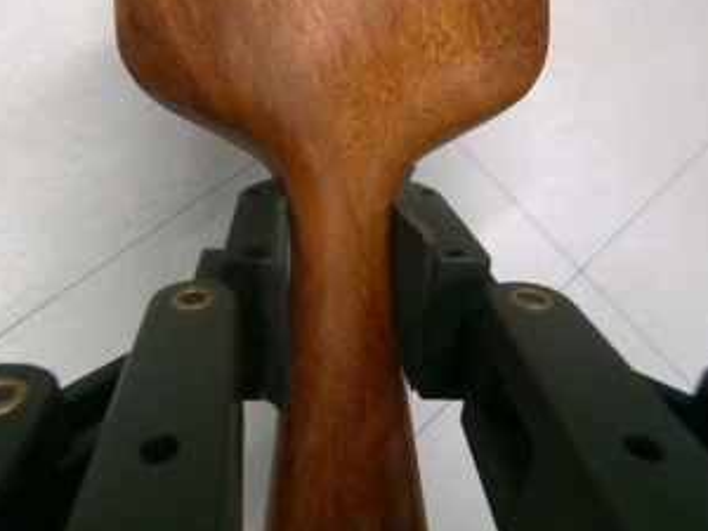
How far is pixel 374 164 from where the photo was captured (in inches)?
3.98

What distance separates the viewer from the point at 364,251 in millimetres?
97

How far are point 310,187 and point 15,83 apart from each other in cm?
11.9

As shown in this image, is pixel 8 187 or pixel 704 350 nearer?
pixel 8 187

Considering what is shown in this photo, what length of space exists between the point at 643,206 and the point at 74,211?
0.612ft

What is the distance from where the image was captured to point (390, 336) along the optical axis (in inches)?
3.73

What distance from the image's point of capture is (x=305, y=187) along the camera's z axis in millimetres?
99

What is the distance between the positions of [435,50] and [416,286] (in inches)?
1.94

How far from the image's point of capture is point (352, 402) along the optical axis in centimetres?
8.8

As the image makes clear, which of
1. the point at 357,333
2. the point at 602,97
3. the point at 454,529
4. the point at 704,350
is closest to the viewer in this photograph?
the point at 357,333

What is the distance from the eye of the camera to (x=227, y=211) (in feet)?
0.502

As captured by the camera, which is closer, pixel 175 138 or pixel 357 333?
pixel 357 333

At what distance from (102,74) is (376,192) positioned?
0.113 meters

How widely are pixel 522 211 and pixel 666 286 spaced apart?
53 millimetres

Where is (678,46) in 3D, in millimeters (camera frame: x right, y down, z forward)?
(127, -86, 216)

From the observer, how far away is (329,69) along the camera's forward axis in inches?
3.85

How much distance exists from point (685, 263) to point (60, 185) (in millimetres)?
203

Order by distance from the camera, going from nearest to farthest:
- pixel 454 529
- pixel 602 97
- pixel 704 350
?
pixel 454 529 → pixel 704 350 → pixel 602 97

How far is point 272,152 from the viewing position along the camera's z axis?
0.099m

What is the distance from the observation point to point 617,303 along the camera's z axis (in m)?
0.173

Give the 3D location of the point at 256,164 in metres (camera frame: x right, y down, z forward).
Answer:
(-0.031, -0.032, 0.161)

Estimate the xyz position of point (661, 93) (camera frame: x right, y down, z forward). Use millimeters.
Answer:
(115, -65, 206)

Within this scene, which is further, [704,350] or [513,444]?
[704,350]
